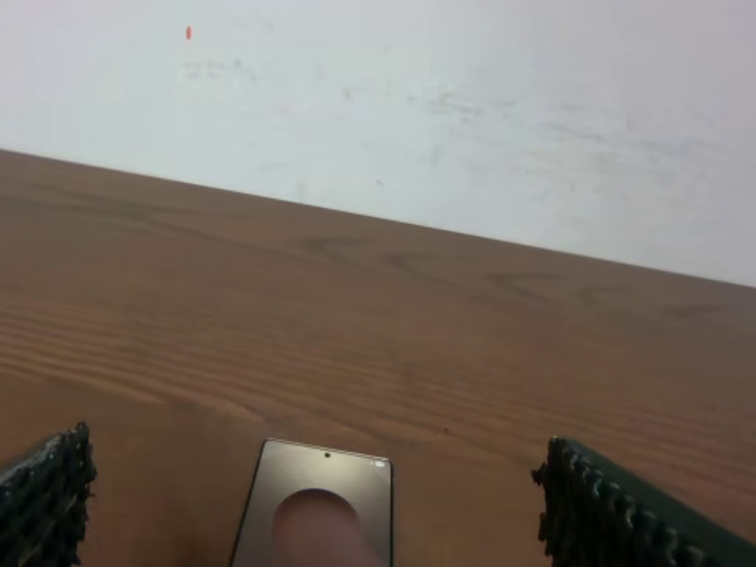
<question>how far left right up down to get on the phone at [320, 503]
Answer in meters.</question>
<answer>Left 0.004 m / down 0.159 m.</answer>
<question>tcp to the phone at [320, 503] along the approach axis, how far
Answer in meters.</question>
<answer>0.128 m.</answer>
